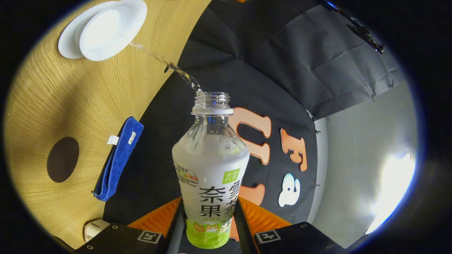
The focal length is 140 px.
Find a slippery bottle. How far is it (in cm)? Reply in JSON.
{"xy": [210, 172], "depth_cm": 8.2}
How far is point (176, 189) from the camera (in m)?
0.50
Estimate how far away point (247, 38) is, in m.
0.62
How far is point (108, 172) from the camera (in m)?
0.34
